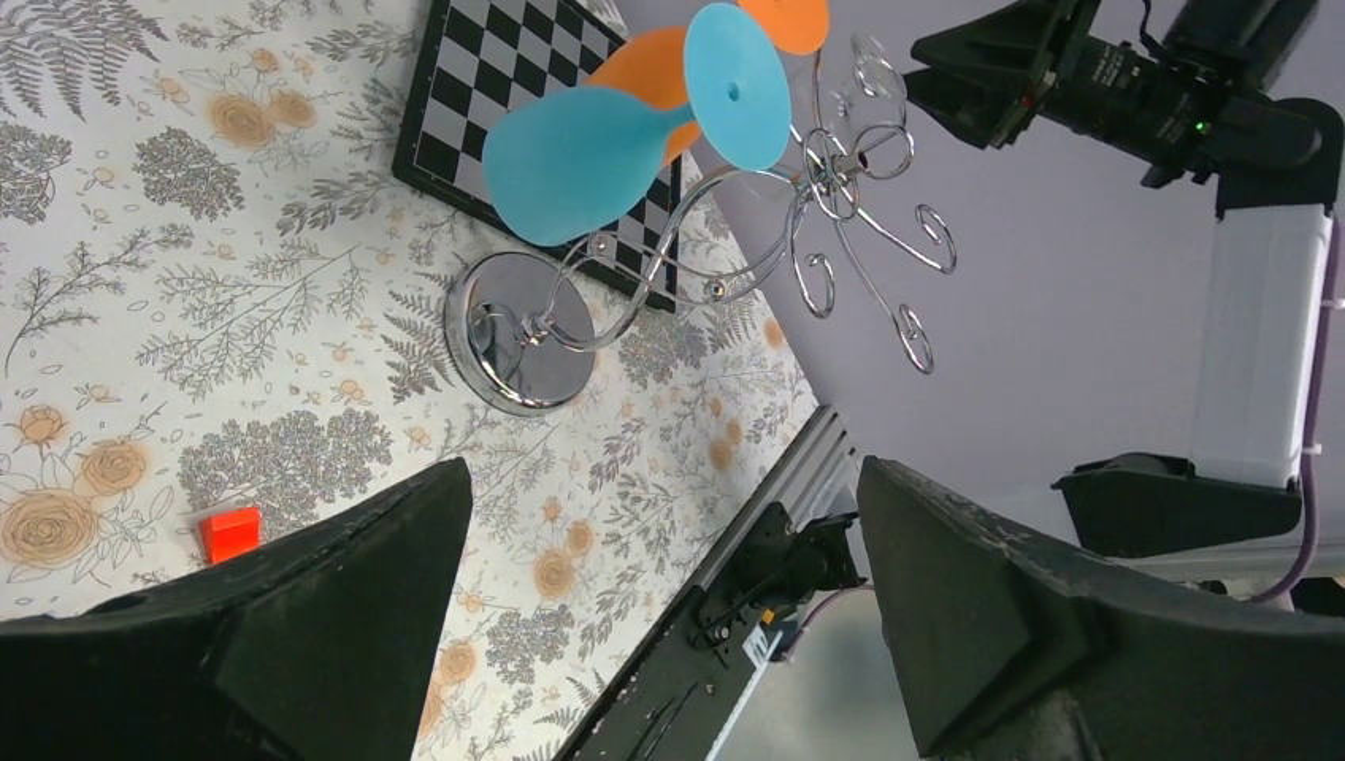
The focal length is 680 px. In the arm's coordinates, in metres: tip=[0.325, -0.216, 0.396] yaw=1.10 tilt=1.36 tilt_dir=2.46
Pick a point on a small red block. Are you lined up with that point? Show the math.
Small red block: at (230, 530)
Going straight down, the gripper lands at: (209, 595)
Error right in the image ≈ -0.003 m
Error up in the image ≈ 0.034 m
Image right, in the arm's axes = (cos(yaw), sin(yaw)) = (cos(1.10), sin(1.10)) = (0.454, 0.891)
Image up, in the arm's axes = (-sin(yaw), cos(yaw)) = (-0.891, 0.454)
Move = error right × image right + error up × image up = -0.003 × (0.454, 0.891) + 0.034 × (-0.891, 0.454) = (-0.032, 0.013) m
Target = tip + move = (0.325, -0.216) + (-0.032, 0.013) = (0.293, -0.203) m
Distance to move = √((-0.032)² + 0.013²) = 0.035 m
Lined up (within 0.02 m)? 0.035 ≥ 0.02, so no
